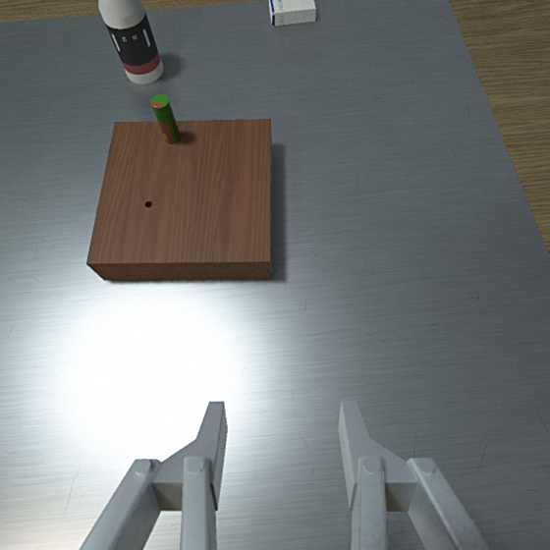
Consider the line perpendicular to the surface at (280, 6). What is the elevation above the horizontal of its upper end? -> 89 degrees
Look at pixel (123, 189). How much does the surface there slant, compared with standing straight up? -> 90 degrees
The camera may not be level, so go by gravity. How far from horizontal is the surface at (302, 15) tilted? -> 89 degrees
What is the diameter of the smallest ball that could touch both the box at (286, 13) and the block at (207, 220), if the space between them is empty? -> 22 centimetres
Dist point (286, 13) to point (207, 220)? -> 37 centimetres
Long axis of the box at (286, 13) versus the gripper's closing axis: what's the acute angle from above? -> 7 degrees
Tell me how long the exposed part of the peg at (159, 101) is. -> 5 centimetres
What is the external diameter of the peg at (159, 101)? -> 2 centimetres
